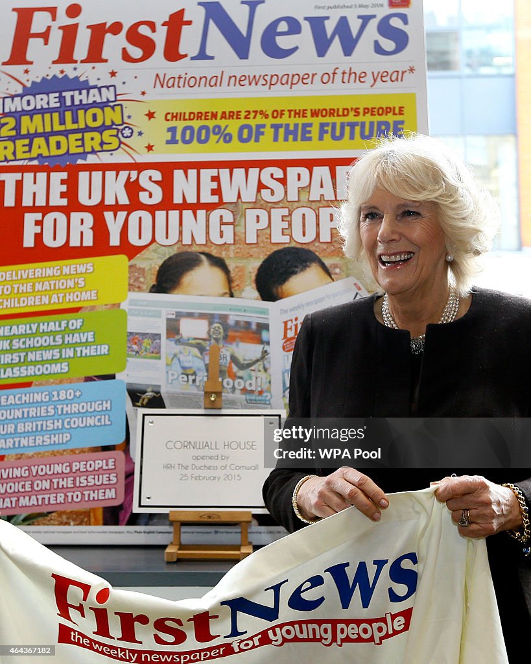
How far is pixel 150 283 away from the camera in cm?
251

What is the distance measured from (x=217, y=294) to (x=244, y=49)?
920 mm

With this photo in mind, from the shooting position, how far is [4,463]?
246cm

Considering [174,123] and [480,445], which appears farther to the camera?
[174,123]

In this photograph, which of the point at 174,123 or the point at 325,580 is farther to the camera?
the point at 174,123

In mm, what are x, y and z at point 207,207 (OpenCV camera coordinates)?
(-212, -459, 2529)

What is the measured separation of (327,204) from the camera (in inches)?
98.9

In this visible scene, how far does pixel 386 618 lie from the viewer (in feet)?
3.99

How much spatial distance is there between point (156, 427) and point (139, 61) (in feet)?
4.46

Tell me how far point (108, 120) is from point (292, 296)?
3.14 ft

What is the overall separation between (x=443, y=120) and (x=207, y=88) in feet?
4.52

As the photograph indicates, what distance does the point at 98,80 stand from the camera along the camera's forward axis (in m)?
2.58

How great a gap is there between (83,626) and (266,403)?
1.27 metres

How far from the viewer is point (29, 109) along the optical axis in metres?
2.59

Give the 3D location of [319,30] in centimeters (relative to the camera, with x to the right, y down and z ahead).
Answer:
(20, -111, 254)

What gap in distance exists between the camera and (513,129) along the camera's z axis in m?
3.38

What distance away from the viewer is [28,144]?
2.58 metres

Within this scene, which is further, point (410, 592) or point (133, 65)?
point (133, 65)

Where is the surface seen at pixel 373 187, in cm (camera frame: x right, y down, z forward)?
(23, -30, 143)

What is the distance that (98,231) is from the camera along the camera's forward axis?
8.30ft

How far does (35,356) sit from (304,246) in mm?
1056
